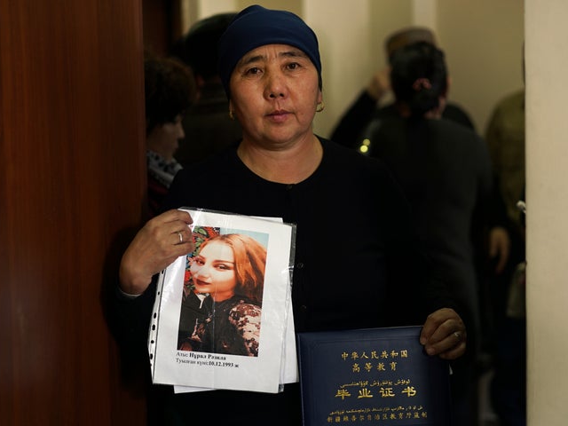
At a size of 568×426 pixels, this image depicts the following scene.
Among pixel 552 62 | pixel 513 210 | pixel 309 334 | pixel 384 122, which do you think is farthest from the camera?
pixel 513 210

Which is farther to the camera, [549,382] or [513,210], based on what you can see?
[513,210]

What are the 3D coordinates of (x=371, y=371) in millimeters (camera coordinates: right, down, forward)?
(163, 295, 1513)

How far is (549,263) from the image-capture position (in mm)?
1298

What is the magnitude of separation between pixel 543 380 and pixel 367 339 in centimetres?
33

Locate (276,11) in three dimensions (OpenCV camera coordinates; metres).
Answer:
(-0.01, -0.40, 1.61)

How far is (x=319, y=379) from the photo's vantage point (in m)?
1.50

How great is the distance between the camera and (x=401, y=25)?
18.0ft

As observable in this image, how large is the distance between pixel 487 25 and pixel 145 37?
2.32 metres

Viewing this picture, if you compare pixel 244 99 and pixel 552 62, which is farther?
pixel 244 99

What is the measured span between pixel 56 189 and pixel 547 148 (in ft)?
2.71

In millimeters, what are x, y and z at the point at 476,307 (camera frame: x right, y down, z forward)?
(802, 394, 3385)

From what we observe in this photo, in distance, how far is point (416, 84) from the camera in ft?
10.8

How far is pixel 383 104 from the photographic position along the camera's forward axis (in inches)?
216

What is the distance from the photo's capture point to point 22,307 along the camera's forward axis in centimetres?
132

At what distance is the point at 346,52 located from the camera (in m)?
5.30

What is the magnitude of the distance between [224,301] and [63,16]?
595 mm

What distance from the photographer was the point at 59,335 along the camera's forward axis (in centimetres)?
144

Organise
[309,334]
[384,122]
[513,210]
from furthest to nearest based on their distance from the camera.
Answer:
[513,210]
[384,122]
[309,334]

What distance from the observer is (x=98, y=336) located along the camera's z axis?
5.24 ft

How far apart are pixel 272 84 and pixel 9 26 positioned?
1.68 feet

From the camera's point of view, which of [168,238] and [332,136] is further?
[332,136]

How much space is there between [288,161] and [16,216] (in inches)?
23.2
